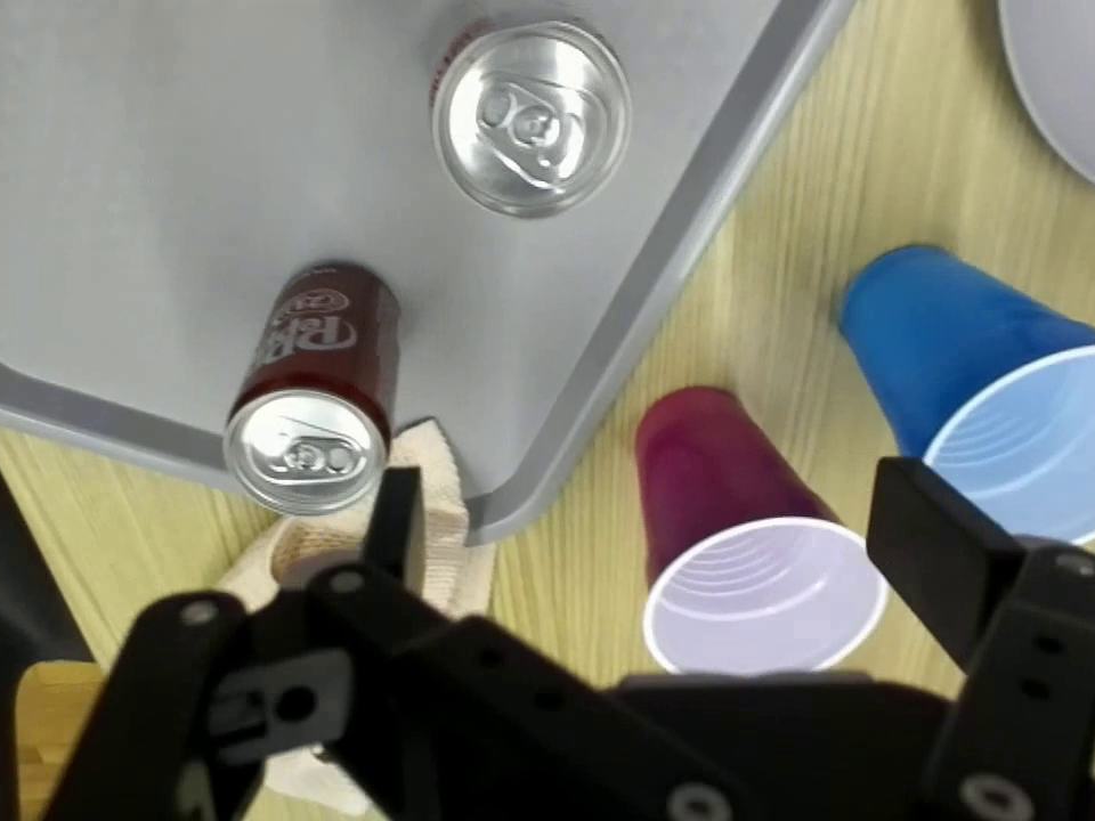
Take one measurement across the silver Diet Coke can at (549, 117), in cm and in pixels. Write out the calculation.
Real size ~ 5.4 cm
Endpoints: (432, 117), (630, 117)
Apparent size = 630 - 432 = 198 px
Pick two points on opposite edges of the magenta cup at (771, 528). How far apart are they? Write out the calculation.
Real size ~ 7.3 cm
Endpoints: (647, 534), (842, 526)
Apparent size = sqrt((842 - 647)**2 + (534 - 526)**2) = 195 px
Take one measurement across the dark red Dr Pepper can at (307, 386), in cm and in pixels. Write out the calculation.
Real size ~ 4.9 cm
Endpoints: (249, 374), (392, 404)
Apparent size = sqrt((392 - 249)**2 + (404 - 374)**2) = 146 px
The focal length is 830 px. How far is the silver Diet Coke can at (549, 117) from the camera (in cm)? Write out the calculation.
Distance = focal length * real size / apparent size = 830 * 5.4 / 198 = 22.6 cm
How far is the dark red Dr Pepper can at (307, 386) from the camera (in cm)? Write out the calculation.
Distance = focal length * real size / apparent size = 830 * 4.9 / 146 = 27.9 cm
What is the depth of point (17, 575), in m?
0.802
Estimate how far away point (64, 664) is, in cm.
150.9
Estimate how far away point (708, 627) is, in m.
0.360
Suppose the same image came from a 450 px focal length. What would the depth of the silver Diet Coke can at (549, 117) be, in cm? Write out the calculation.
Distance = focal length * real size / apparent size = 450 * 5.4 / 198 = 12.3 cm
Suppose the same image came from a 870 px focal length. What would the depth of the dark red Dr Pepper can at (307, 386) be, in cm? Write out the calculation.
Distance = focal length * real size / apparent size = 870 * 4.9 / 146 = 29.2 cm
